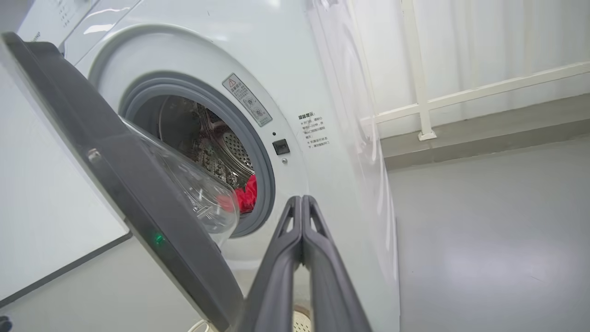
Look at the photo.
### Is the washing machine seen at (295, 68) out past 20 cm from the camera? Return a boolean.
true

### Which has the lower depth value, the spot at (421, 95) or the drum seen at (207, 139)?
the drum seen at (207, 139)

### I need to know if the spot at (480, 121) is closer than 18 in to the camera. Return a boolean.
false

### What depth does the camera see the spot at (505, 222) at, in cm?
Depth: 65.4 cm.

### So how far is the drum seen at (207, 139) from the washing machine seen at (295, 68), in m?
Somewhere around 0.650 m.

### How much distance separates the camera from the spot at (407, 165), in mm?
About 1140 mm.

